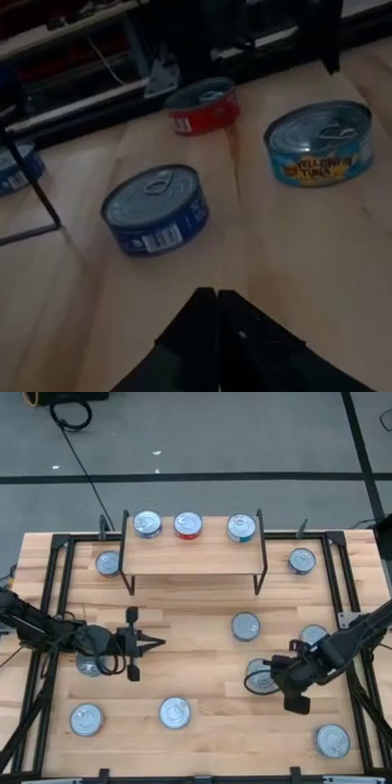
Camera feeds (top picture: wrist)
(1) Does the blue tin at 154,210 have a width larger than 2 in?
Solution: Yes
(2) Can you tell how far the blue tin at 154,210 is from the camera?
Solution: Approximately 0.335 m
